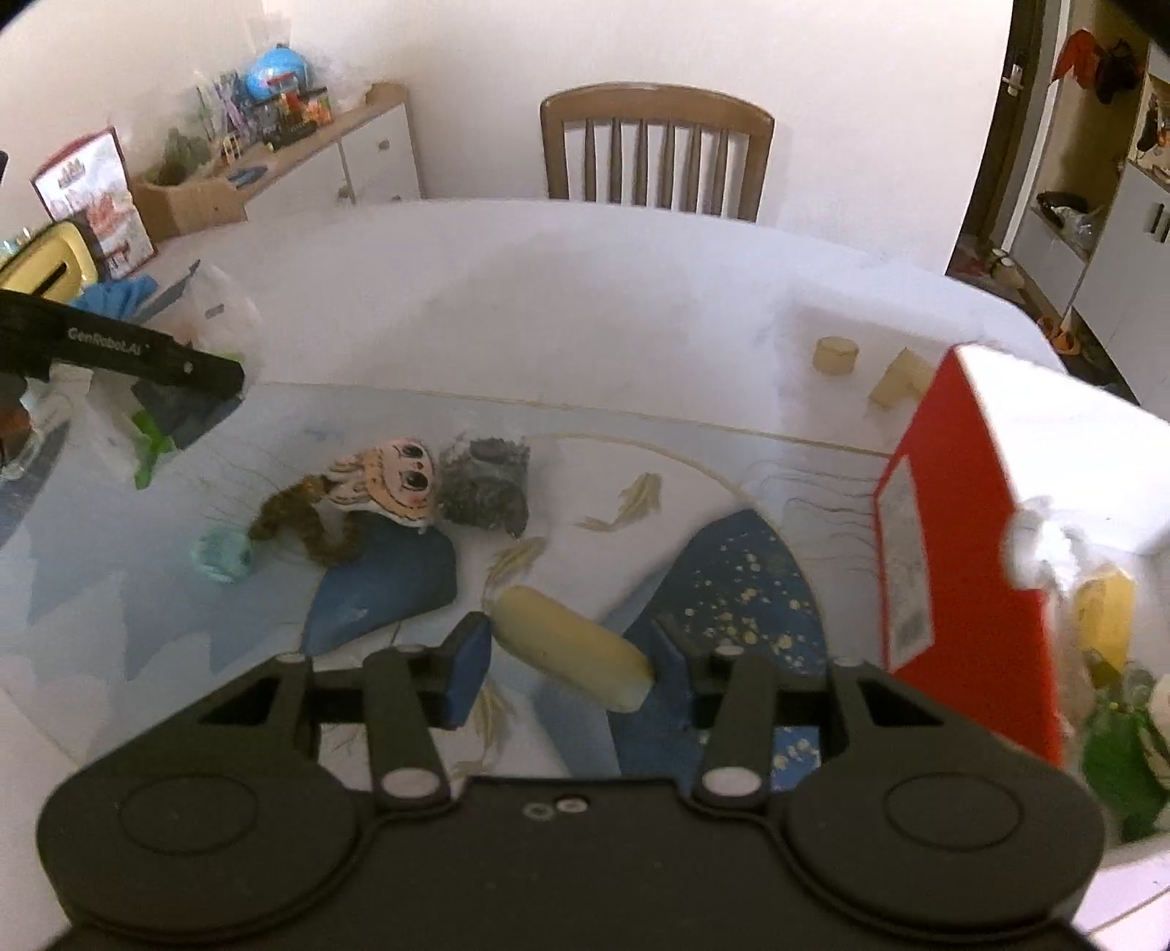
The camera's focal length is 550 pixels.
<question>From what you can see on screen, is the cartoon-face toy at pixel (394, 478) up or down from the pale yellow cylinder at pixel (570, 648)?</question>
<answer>up</answer>
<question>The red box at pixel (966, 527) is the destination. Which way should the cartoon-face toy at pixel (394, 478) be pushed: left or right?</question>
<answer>right</answer>
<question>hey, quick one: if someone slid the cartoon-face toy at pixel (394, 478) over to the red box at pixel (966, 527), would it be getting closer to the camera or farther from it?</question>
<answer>closer</answer>
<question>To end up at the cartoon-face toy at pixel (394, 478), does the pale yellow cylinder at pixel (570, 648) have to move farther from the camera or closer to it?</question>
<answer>farther</answer>
